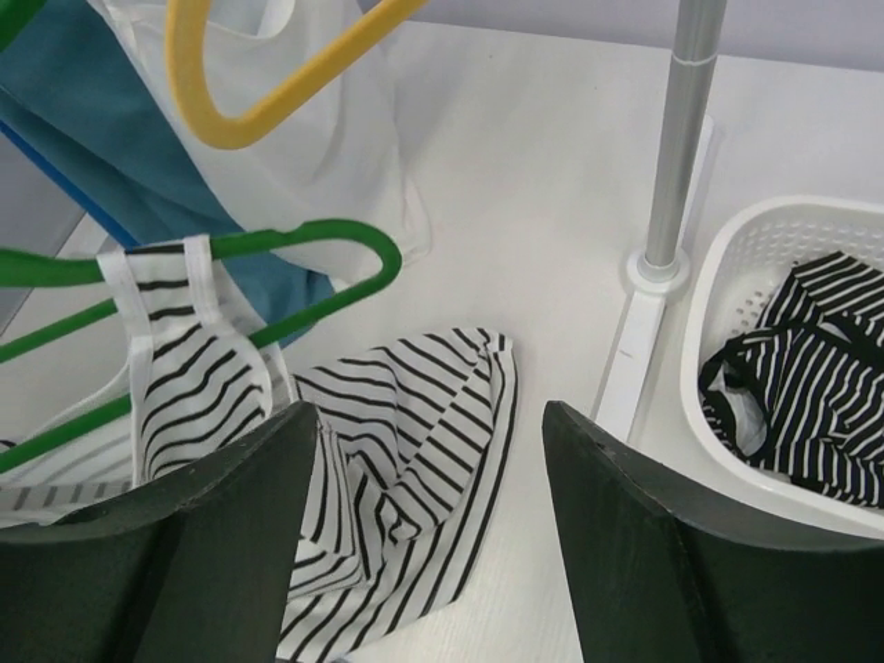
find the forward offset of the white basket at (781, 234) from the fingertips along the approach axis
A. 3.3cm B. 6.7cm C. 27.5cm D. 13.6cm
C
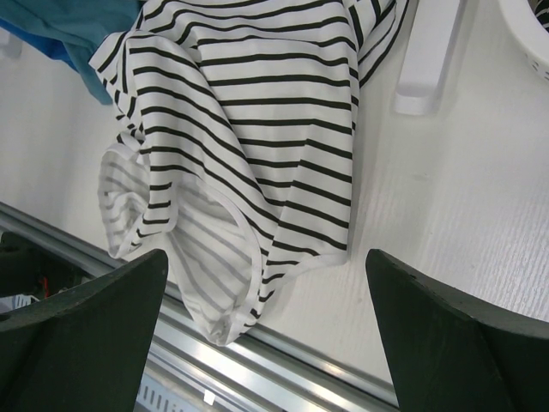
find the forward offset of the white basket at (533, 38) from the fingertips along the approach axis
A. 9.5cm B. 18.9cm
A
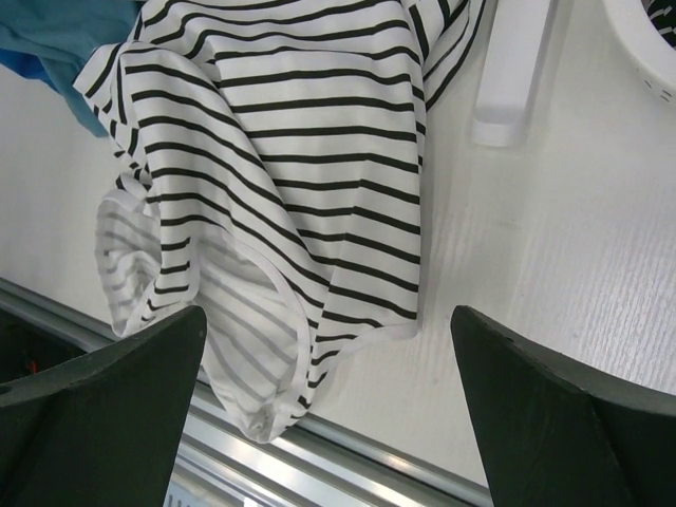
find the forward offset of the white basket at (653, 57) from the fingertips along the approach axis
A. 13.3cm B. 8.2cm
B
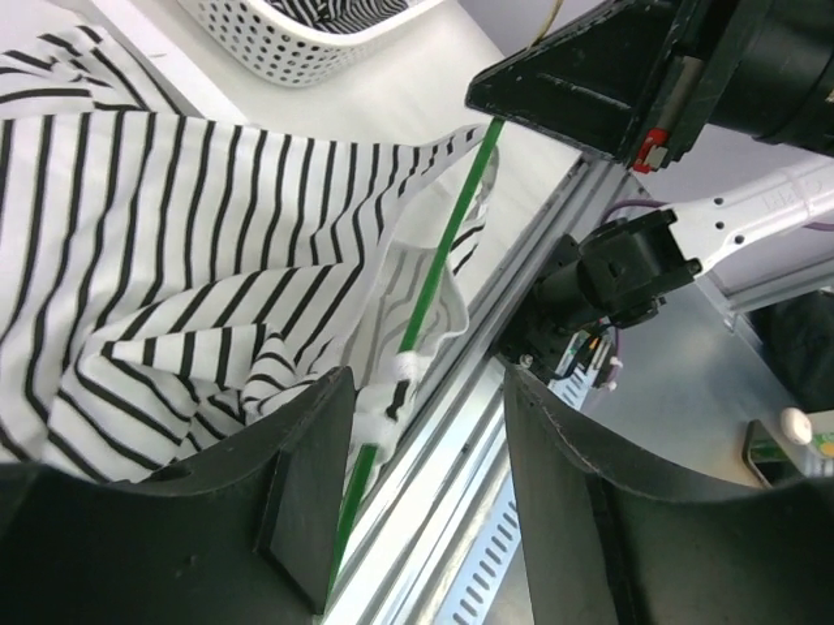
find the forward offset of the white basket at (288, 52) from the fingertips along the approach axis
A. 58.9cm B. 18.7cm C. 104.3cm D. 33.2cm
D
